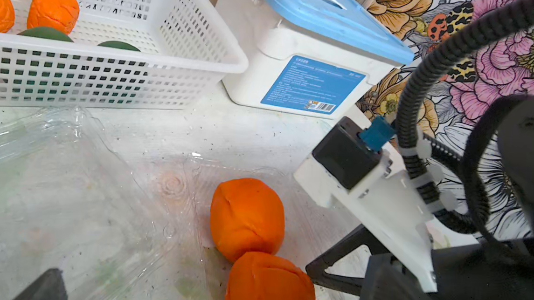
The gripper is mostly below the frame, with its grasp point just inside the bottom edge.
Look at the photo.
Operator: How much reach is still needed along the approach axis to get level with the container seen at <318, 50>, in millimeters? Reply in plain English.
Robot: Estimated 393 millimetres.
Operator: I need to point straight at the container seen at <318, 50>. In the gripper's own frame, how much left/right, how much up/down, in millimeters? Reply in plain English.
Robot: Shift 142 millimetres right and 49 millimetres down.
